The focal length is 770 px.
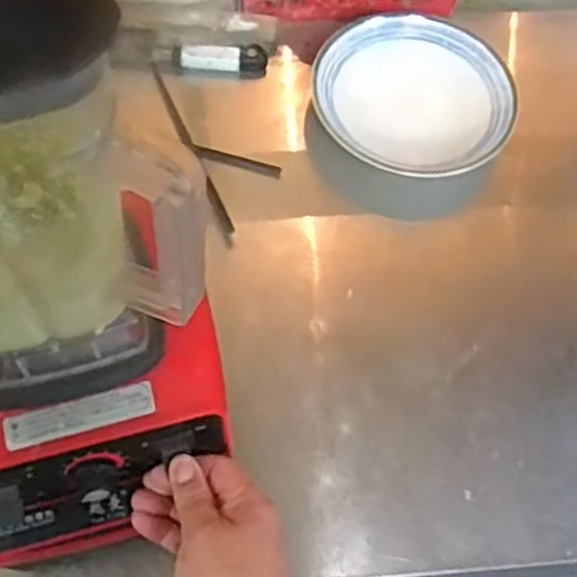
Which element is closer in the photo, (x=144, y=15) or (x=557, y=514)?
(x=557, y=514)

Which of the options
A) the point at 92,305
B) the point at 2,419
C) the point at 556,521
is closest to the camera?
the point at 92,305

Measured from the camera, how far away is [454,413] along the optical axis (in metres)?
0.648

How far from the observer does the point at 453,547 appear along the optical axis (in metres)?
0.609

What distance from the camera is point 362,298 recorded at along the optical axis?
67.9 cm

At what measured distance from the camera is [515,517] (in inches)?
24.52

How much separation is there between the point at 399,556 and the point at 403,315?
196 millimetres

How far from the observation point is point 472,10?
846 mm

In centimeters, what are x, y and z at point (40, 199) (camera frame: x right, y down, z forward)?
(-9.7, -3.5, 29.4)

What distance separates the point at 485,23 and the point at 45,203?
67.6cm

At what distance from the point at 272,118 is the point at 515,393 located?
0.478 m

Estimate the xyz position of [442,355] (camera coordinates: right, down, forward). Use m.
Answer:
(0.131, 0.057, 0.666)

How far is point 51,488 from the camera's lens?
1.594ft

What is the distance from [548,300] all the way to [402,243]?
14.3 centimetres

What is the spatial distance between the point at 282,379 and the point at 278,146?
413mm

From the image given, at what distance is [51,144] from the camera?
10.45 inches

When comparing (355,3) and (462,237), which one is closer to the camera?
(462,237)

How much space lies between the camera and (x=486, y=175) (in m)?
0.749

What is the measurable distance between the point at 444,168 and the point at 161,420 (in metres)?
0.396

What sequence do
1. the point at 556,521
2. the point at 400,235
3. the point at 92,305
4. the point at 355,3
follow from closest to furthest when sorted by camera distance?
the point at 92,305 → the point at 556,521 → the point at 400,235 → the point at 355,3

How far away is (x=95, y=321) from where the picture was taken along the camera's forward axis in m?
0.425

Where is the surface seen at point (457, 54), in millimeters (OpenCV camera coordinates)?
(171, -238, 779)

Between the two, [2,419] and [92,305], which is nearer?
[92,305]
